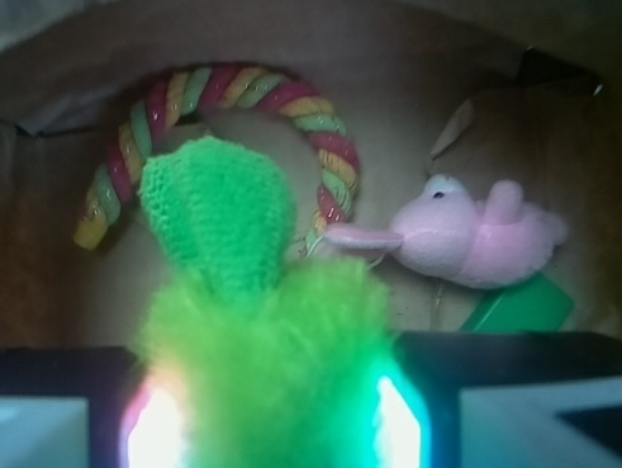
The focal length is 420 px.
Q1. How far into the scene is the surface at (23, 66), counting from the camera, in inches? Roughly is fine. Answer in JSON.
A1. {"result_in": 5}

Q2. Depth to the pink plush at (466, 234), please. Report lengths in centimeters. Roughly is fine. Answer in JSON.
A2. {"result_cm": 17}

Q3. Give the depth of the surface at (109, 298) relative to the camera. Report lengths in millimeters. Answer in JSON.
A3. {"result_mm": 194}

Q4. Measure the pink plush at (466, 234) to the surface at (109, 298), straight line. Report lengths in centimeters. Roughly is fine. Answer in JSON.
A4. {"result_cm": 16}

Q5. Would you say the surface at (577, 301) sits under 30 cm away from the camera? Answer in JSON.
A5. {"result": true}

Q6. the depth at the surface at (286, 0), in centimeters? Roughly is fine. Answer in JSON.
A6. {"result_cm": 15}

